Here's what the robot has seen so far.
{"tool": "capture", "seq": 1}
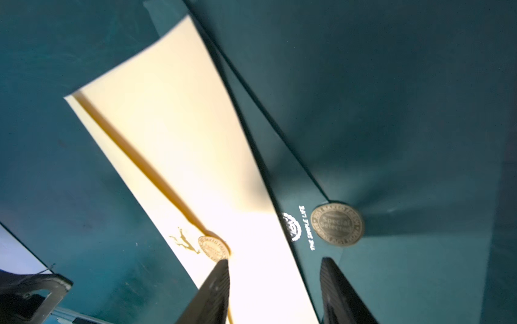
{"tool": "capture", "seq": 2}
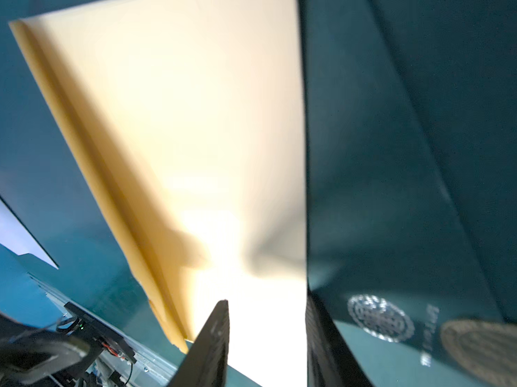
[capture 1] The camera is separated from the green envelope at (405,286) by 10 cm.
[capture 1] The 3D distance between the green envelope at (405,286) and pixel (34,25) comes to 23 cm.
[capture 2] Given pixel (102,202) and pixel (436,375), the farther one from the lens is pixel (102,202).
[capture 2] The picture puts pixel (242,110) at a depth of 7 cm.
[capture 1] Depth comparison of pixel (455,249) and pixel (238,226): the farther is pixel (238,226).
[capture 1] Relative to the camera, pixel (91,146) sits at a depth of 14 cm.
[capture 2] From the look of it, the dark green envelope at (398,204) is 6 cm from the camera.
